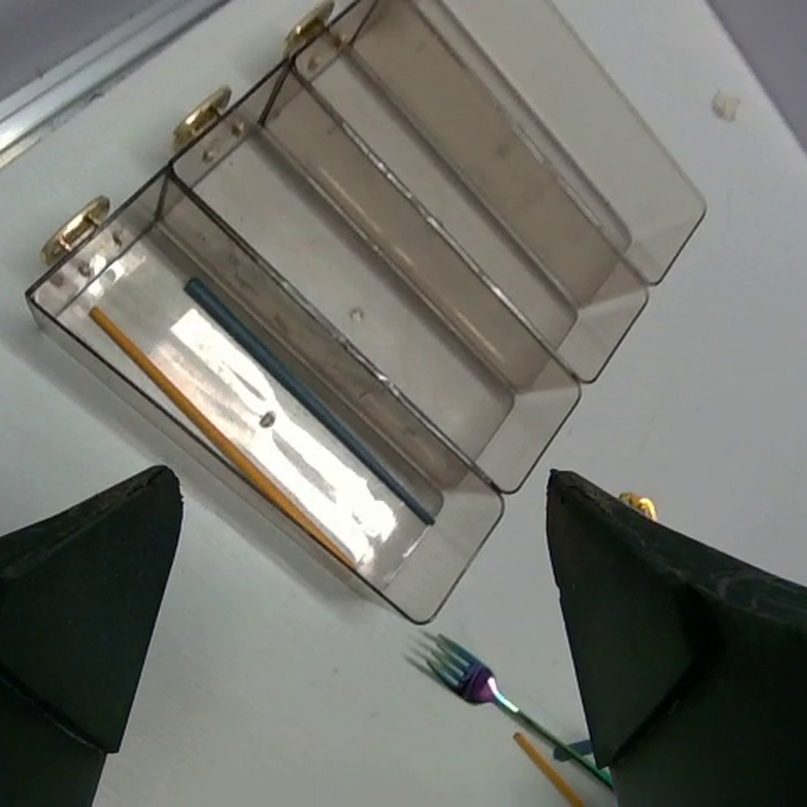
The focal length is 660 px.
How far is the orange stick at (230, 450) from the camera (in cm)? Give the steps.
Actual size ≈ 17.2 cm
Edge pixels: (91, 312), (339, 559)
Apparent size = √((339 - 91)² + (559 - 312)²) = 350 px
Distance from the camera = focal length × actual size / apparent size = 660 × 17.2 / 350 = 32.4 cm
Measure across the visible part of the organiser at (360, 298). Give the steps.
Actual size ≈ 24.2 cm
Edge pixels: (188, 116), (579, 395)
Apparent size = √((579 - 188)² + (395 - 116)²) = 480 px
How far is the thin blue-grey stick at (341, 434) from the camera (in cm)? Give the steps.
Actual size ≈ 18.9 cm
Edge pixels: (187, 281), (431, 524)
Apparent size = √((431 - 187)² + (524 - 281)²) = 344 px
Distance from the camera = focal length × actual size / apparent size = 660 × 18.9 / 344 = 36.3 cm
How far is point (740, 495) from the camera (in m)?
0.491
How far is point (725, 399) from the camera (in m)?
0.492
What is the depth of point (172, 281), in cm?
33.3
